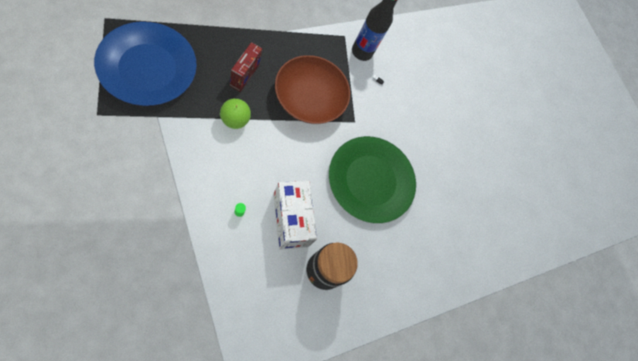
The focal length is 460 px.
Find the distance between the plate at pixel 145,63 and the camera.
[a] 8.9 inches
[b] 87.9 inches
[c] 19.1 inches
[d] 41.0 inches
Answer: d
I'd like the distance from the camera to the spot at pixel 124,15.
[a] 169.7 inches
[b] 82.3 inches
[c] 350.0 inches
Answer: b
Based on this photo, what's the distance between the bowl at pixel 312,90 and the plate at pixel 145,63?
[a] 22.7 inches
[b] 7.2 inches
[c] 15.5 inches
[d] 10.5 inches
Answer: c
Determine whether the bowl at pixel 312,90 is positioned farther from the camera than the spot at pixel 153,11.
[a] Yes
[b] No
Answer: b
